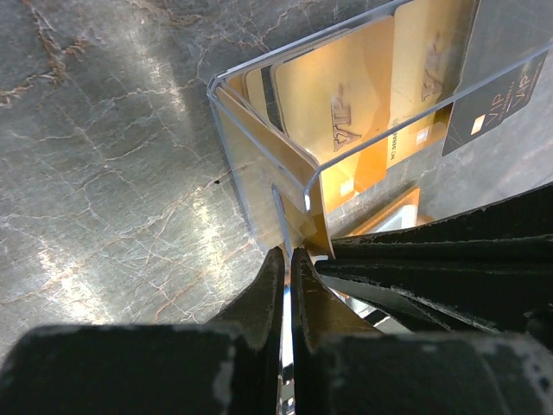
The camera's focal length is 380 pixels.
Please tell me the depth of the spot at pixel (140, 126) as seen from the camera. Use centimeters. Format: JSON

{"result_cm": 12.5}

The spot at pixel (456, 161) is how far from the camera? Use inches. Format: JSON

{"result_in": 10.2}

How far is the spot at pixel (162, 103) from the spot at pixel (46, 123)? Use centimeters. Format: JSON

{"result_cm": 3.4}

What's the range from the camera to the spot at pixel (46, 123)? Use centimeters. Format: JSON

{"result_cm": 11.0}

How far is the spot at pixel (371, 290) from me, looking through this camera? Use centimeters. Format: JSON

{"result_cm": 11.4}

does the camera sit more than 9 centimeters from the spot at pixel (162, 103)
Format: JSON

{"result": true}

